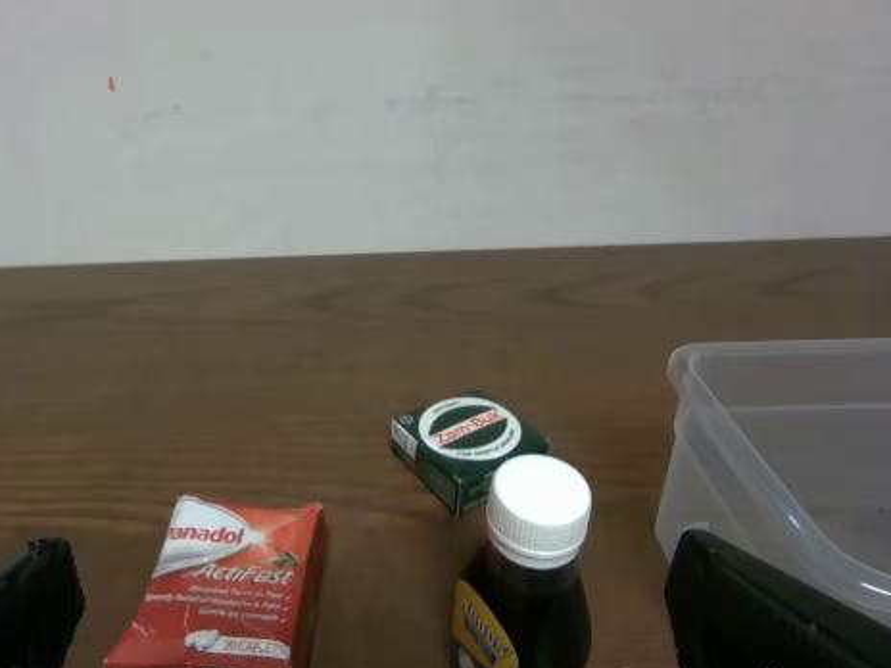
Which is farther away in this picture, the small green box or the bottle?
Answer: It's the small green box.
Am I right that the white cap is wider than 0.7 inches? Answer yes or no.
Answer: Yes
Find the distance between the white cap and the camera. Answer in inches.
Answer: The white cap sits about 7.1 inches away.
